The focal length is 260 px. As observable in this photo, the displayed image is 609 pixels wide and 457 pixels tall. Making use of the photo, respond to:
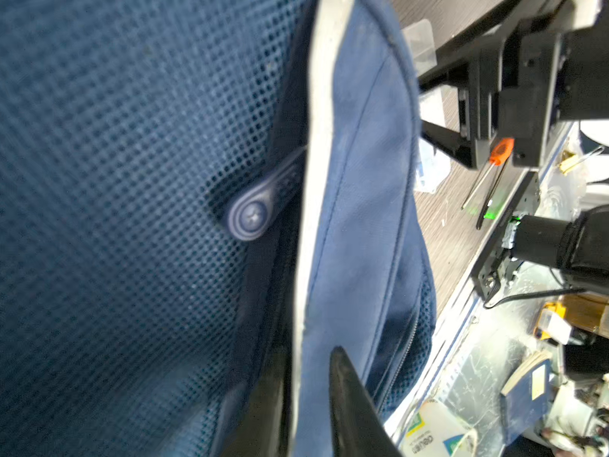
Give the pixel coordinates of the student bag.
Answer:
(363, 198)

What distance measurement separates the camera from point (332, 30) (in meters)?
0.06

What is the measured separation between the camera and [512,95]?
0.12m

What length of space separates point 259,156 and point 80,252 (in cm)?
4.6

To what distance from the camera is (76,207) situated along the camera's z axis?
5.3 centimetres

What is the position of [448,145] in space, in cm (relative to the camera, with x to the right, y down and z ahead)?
(8.7, -4.7, 15.4)

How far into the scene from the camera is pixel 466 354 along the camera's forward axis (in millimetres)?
391

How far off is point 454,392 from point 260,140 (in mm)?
472

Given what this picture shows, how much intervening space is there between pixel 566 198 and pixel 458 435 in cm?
47.4

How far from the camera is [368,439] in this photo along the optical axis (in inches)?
2.30

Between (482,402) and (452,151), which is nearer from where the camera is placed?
(452,151)

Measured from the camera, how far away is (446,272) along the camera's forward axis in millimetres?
315

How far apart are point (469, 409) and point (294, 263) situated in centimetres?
52.4

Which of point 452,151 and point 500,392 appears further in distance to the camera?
point 500,392

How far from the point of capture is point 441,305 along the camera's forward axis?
0.32 meters

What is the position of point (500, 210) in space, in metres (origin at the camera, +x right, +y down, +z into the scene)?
(0.275, -0.024, 0.359)

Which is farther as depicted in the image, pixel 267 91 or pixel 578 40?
pixel 578 40

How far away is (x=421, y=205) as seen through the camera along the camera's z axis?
0.853 ft
